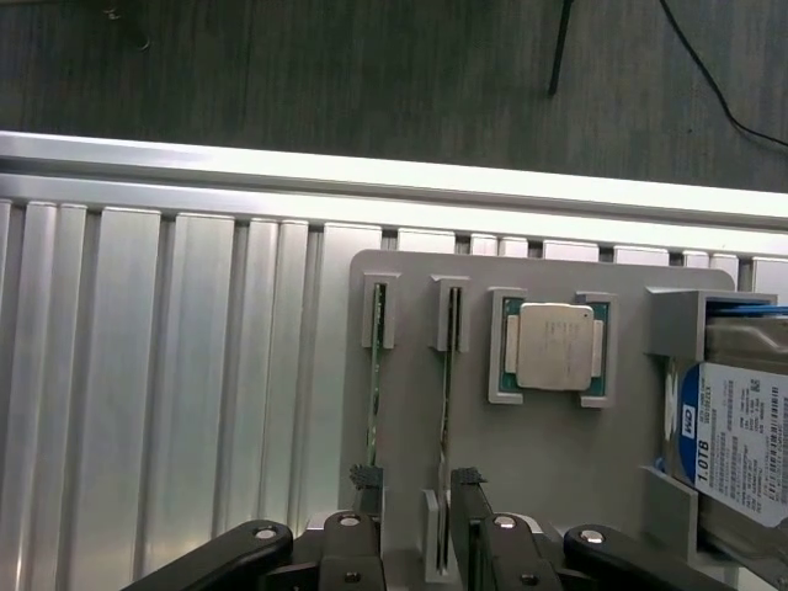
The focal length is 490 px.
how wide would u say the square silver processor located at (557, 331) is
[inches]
Roughly 1.5 inches.
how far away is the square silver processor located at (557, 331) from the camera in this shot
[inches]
Roughly 9.5 inches.
